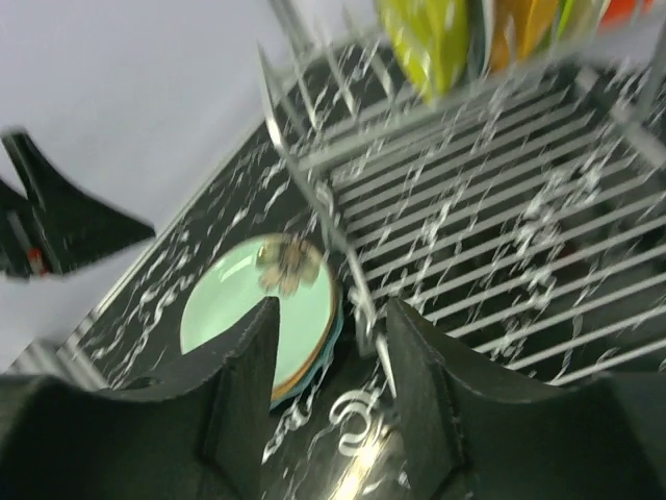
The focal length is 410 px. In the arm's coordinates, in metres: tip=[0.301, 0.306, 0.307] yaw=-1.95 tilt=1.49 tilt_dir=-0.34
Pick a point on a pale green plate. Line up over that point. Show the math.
Pale green plate: pixel (227, 291)
Going straight down, the gripper lands at: (453, 445)
Gap right in the picture ≈ -0.248 m
Gap up in the picture ≈ 0.193 m
Picture right, in the arm's axes = (cos(yaw), sin(yaw)) = (cos(-1.95), sin(-1.95)) = (-0.370, -0.929)
Picture up, in the arm's axes = (-sin(yaw), cos(yaw)) = (0.929, -0.370)
Move = gap right × picture right + gap up × picture up = -0.248 × (-0.370, -0.929) + 0.193 × (0.929, -0.370) = (0.271, 0.159) m
Goal = tip + move = (0.301, 0.306) + (0.271, 0.159) = (0.572, 0.465) m
Length of the move = √(0.271² + 0.159²) = 0.314 m
Already lined up (within 0.02 m)? 0.314 ≥ 0.02, so no
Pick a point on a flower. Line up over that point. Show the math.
Flower: pixel (289, 263)
Going straight down, the gripper lands at: (453, 445)
Gap right in the picture ≈ -0.156 m
Gap up in the picture ≈ 0.209 m
Picture right, in the arm's axes = (cos(yaw), sin(yaw)) = (cos(-1.95), sin(-1.95)) = (-0.370, -0.929)
Picture up, in the arm's axes = (-sin(yaw), cos(yaw)) = (0.929, -0.370)
Move = gap right × picture right + gap up × picture up = -0.156 × (-0.370, -0.929) + 0.209 × (0.929, -0.370) = (0.252, 0.068) m
Goal = tip + move = (0.301, 0.306) + (0.252, 0.068) = (0.553, 0.374) m
Length of the move = √(0.252² + 0.068²) = 0.261 m
Already lined up (within 0.02 m)? 0.261 ≥ 0.02, so no
